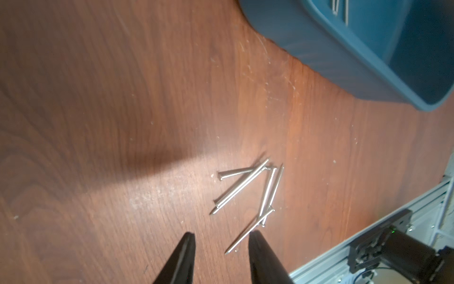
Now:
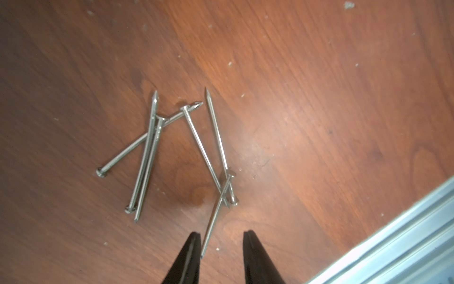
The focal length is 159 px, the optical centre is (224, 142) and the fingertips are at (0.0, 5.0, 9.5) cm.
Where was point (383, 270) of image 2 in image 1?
out of view
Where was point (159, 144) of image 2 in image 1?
[253, 179]
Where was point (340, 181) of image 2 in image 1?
[301, 232]
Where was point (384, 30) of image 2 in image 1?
[339, 175]
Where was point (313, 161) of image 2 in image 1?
[297, 217]
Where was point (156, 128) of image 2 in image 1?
[259, 171]
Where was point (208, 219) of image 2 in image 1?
[243, 229]
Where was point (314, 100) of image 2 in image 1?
[310, 190]
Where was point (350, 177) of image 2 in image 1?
[304, 232]
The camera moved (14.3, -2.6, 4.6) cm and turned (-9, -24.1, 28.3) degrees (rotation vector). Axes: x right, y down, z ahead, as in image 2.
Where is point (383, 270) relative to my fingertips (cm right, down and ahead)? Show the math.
In image 1: out of view, so can't triangulate
Estimated depth ≈ 15.1 cm
Right of the camera ≈ 15.2 cm
Down from the camera ≈ 11.4 cm
Offset = (right, down, depth) - fingertips = (15.2, 11.4, 15.1) - (0.0, 5.0, 9.5) = (15.2, 6.4, 5.6) cm
Would closing now pinch that exact spot? no
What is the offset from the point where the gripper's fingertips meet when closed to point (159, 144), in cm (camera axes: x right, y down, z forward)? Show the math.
In image 1: (253, 179)
Lens distortion: small
Corrected for the turn = (253, 179) rotated by (9, 24.1, -28.3) degrees = (340, 119)
Parallax in x = 340 - 159 = 181 px
Pixels from centre = 340 - 224 = 116 px
Depth = (focal length × move right - pixels from centre × move ahead) / parallax = (159 × 14.3 - 116 × 4.6) / 181 = (2273.7 - 533.6) / 181 = 1740.1 / 181 = 9.6 cm
Right of the camera = (x - centre x) × depth / focal length = (159 - 224) × 9.6 / 159 = -3.9 cm
Down from the camera = (y - centre y) × depth / focal length = (144 - 142) × 9.6 / 159 = 0.1 cm
Offset = (right, down, depth) - fingertips = (-3.9, 0.1, 9.6) - (0.0, 5.0, 9.5) = (-3.9, -4.9, 0.1) cm
Would closing now pinch that exact spot? no
